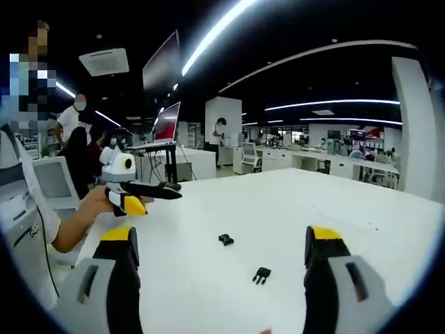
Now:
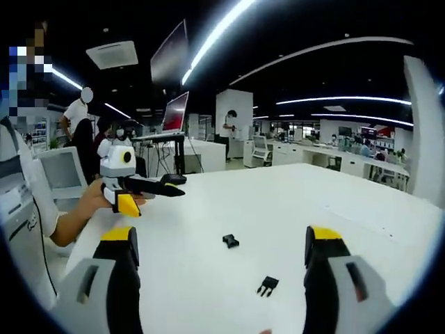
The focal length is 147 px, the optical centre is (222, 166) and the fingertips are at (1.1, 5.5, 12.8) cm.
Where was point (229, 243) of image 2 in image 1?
[224, 242]
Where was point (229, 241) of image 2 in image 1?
[224, 240]
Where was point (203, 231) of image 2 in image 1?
[199, 232]
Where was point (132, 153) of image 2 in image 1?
[132, 160]
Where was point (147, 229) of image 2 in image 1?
[147, 231]
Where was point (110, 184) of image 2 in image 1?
[115, 187]
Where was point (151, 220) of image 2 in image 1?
[149, 224]
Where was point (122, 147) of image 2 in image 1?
[123, 155]
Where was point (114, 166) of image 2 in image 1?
[116, 172]
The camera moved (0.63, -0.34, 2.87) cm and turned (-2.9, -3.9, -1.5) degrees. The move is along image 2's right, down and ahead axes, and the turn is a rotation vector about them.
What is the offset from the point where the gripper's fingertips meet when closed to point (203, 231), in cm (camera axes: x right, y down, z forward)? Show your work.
Match in image 1: (199, 232)
Lens distortion: small
Corrected for the turn = (199, 232) rotated by (2.9, 3.9, 1.5) degrees = (208, 222)
Parallax in y = 222 - 231 = -9 px, too small to triangulate
Estimated depth ~ 27.6 cm
Right of the camera ~ -3.8 cm
Down from the camera ~ 13.3 cm
Offset = (right, down, depth) - fingertips = (-3.8, 13.3, 27.6) - (1.1, 5.5, 12.8) = (-4.9, 7.8, 14.8) cm
If I closed now, would that point be between the fingertips? no
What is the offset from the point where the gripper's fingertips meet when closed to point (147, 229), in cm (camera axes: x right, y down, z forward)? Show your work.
Match in image 1: (147, 231)
Lens distortion: too large to triangulate
Estimated depth ~ 25.3 cm
Right of the camera ~ -15.3 cm
Down from the camera ~ 12.9 cm
Offset = (right, down, depth) - fingertips = (-15.3, 12.9, 25.3) - (1.1, 5.5, 12.8) = (-16.4, 7.4, 12.5) cm
If I closed now, would that point be between the fingertips? no
